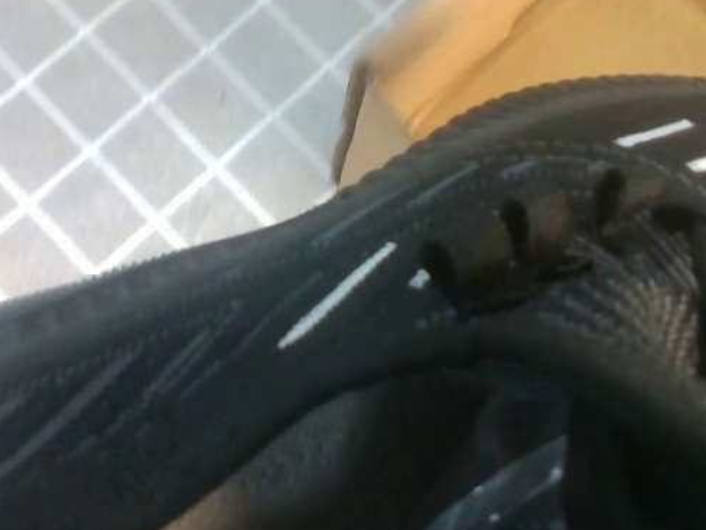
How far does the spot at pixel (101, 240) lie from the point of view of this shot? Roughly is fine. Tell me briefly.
Roughly 41 cm from the viewpoint.
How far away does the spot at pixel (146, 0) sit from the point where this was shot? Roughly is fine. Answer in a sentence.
The depth is 45 cm.
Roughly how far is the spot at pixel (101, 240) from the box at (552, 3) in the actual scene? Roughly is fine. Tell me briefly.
About 26 cm, straight-line.
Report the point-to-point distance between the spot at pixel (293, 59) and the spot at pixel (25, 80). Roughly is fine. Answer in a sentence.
That's roughly 13 cm.
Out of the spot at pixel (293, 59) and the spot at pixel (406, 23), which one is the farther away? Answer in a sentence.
The farther one is the spot at pixel (293, 59).
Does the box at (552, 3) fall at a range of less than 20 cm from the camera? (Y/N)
N
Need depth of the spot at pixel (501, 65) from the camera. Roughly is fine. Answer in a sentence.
That's 45 cm.
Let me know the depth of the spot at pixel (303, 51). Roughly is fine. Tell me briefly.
Roughly 45 cm.
